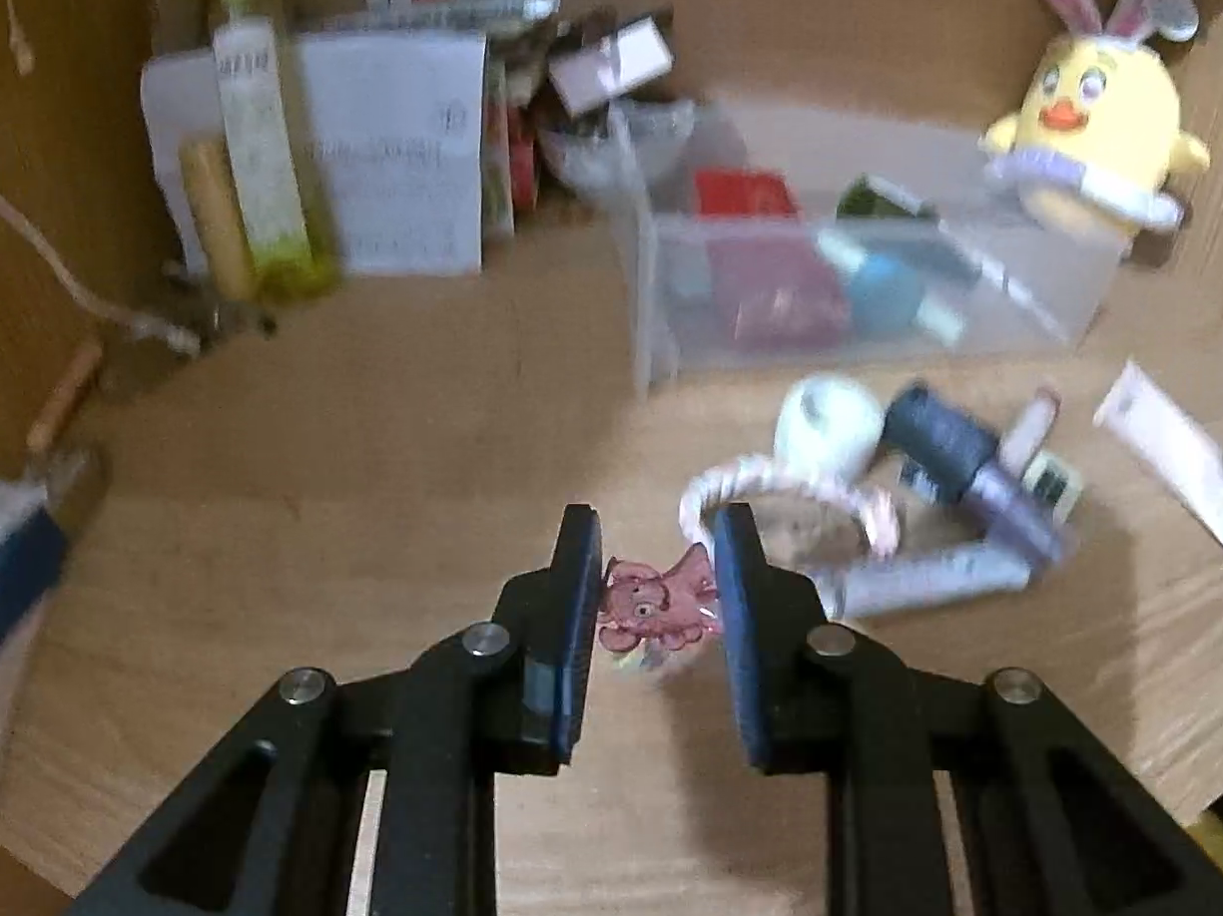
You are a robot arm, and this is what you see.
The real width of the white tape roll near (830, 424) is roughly 3.8cm.
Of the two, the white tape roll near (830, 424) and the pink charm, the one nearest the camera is the pink charm.
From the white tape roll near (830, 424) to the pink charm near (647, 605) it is 12.7cm.
